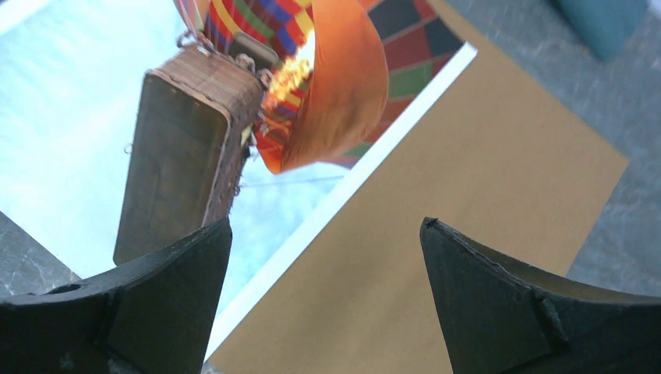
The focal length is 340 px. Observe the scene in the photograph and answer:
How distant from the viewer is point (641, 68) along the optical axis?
390mm

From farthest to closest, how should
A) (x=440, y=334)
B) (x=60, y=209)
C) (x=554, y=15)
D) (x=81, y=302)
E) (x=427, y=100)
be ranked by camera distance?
(x=554, y=15) → (x=427, y=100) → (x=440, y=334) → (x=60, y=209) → (x=81, y=302)

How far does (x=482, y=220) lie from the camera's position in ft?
1.054

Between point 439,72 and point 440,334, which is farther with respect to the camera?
point 439,72

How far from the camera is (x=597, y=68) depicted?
37.9cm

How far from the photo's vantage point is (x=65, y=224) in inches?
9.89

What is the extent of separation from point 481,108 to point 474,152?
0.158 feet

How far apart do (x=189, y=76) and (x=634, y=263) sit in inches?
18.47

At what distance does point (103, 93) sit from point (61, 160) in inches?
2.39

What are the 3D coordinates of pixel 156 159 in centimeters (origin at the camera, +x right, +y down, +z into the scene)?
(-14.0, -2.3, 27.3)

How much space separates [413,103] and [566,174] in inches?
7.04

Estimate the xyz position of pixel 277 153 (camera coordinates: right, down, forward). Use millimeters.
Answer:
(-45, -30, 295)

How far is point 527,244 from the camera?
1.065ft

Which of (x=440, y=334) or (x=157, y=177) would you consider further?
(x=440, y=334)

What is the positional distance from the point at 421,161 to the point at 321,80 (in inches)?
4.73

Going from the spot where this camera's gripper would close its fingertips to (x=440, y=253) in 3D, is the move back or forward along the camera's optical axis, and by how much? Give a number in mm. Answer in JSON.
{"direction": "back", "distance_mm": 25}

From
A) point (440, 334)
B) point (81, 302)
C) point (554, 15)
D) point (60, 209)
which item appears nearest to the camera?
point (81, 302)

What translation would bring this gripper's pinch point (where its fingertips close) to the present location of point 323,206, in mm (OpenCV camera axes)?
(-3, 0, 147)

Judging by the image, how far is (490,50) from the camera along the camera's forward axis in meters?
0.357

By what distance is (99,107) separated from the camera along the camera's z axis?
0.264 meters

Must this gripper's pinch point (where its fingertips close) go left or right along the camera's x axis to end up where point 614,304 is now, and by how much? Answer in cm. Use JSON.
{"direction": "right", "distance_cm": 4.4}

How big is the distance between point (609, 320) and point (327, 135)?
0.269 metres

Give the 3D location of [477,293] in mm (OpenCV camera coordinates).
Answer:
(41, 29, 93)

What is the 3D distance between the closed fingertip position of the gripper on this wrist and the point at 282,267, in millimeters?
146

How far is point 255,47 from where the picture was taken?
0.296 metres

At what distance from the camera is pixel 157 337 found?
0.085m

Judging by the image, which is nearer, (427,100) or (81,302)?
(81,302)
